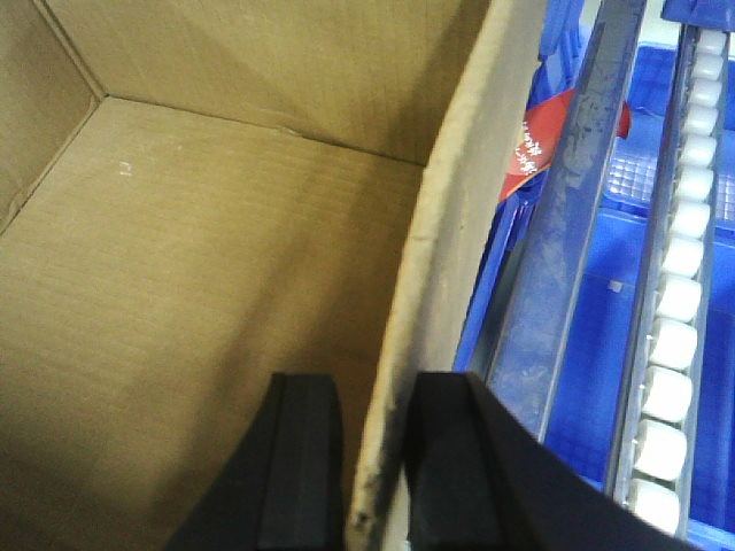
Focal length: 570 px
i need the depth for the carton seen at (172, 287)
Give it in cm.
~32 cm
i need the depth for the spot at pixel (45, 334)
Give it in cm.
~31 cm
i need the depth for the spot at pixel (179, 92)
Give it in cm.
~36 cm
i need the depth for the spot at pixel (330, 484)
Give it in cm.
~8 cm
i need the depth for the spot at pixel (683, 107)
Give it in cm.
~50 cm
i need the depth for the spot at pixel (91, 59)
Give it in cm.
~36 cm
